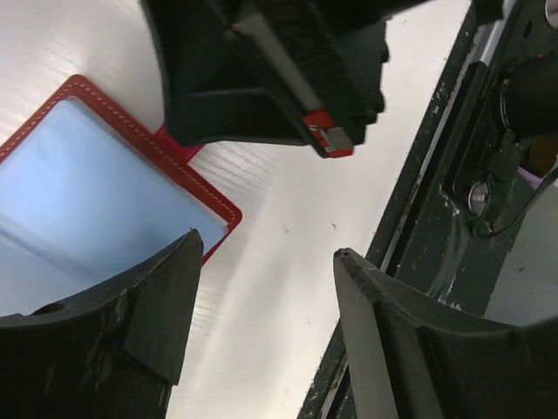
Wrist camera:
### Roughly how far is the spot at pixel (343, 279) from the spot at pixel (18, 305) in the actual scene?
14.0 centimeters

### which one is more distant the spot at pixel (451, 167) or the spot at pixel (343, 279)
The more distant is the spot at pixel (451, 167).

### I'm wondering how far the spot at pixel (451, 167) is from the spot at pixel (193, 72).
Close to 22.7 centimeters.

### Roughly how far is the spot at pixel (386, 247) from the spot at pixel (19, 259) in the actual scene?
I get 22.2 centimeters.

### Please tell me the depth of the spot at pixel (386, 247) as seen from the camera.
Around 25.6 centimeters.

